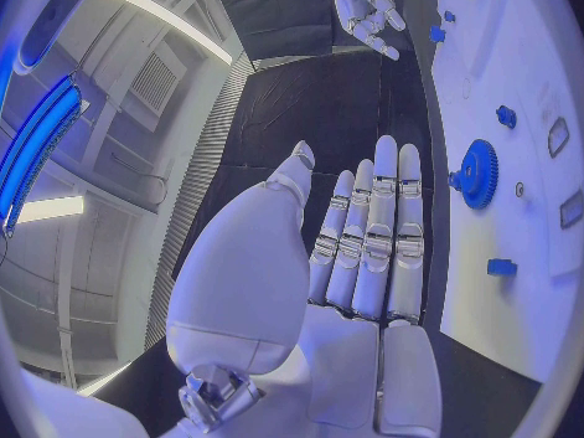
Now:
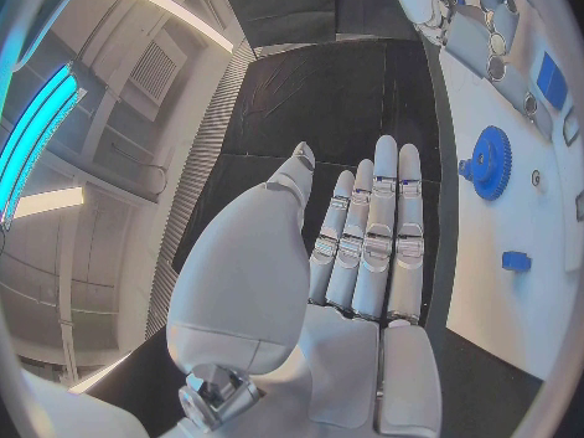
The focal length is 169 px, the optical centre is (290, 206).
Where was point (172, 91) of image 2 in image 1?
[172, 102]
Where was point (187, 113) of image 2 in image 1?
[187, 124]
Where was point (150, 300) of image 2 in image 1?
[149, 310]
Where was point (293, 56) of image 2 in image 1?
[291, 68]
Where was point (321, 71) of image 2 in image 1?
[318, 83]
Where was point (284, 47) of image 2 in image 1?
[283, 60]
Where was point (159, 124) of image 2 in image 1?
[159, 135]
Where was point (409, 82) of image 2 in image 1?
[404, 92]
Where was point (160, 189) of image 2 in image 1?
[160, 199]
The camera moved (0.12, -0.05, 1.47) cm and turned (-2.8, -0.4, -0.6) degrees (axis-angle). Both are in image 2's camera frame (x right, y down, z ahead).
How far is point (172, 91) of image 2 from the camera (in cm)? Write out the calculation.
In image 1: (172, 102)
Lens distortion: too large to triangulate
Depth: about 150.9 cm
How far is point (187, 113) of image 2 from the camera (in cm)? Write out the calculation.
In image 1: (187, 124)
Lens distortion: too large to triangulate
Depth: about 151.8 cm
